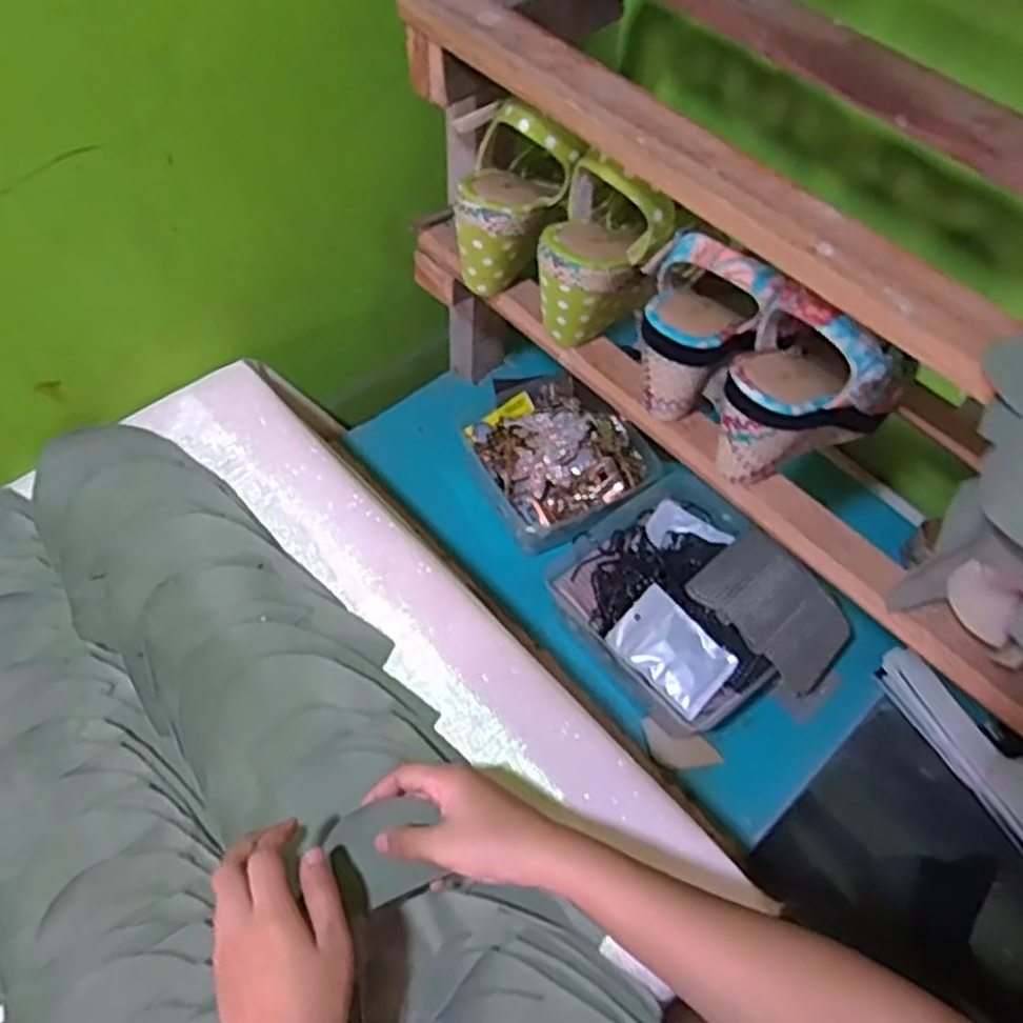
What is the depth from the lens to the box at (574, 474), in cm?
82.7
